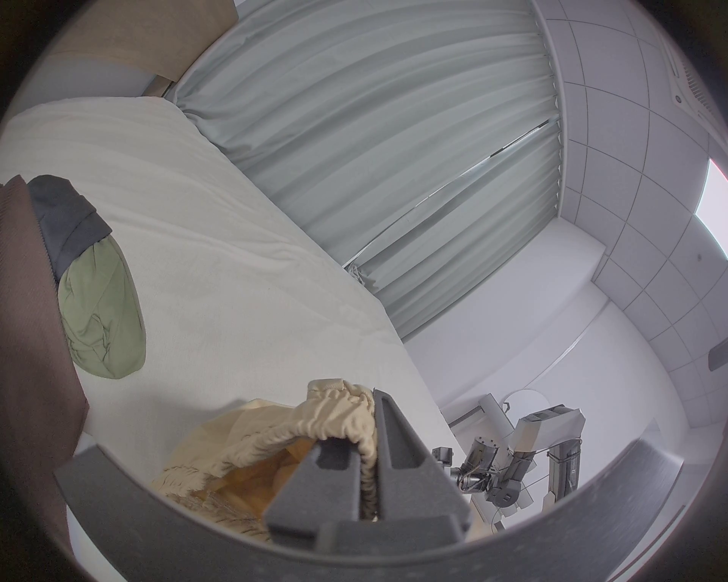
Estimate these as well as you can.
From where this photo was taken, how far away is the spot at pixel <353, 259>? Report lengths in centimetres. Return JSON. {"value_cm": 138.6}
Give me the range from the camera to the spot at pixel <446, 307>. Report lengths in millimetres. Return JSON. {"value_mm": 2165}
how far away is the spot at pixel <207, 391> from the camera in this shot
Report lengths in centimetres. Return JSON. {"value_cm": 18.0}
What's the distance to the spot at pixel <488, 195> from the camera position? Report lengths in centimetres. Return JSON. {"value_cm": 130.6}
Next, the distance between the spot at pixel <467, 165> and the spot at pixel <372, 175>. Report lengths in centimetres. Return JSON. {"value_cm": 72.2}
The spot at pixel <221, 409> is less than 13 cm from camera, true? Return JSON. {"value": false}
